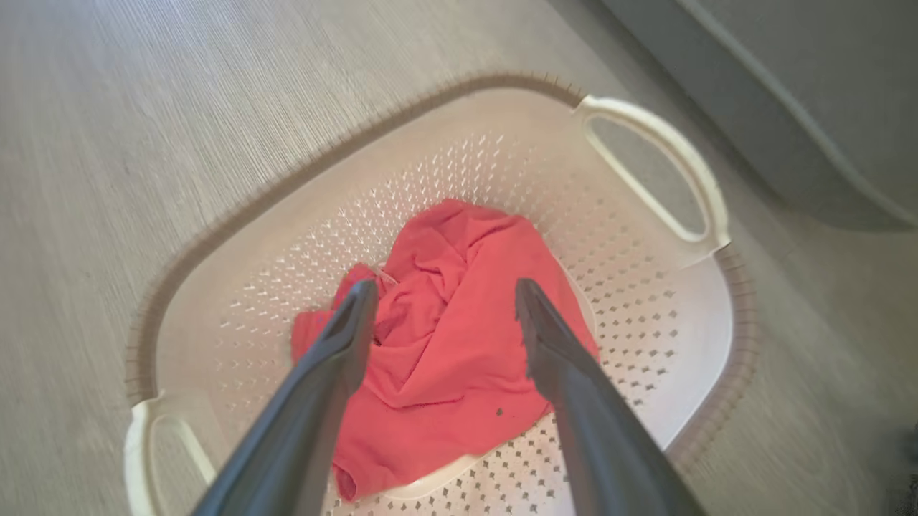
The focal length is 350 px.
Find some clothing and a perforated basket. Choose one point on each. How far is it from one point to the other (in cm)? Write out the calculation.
Clothing: pixel (452, 343), depth: about 25.9 cm
Perforated basket: pixel (645, 302), depth: about 24.5 cm
Gap across the image: about 13.9 cm
Depth gap = 25.9 - 24.5 = 1.4 cm
Total distance = sqrt(gap across the image^2 + depth gap^2) = sqrt(13.9^2 + 1.4^2) = 14.0 cm
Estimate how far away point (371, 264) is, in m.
0.303
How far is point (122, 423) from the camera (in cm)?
29.2
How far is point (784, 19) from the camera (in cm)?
22.8
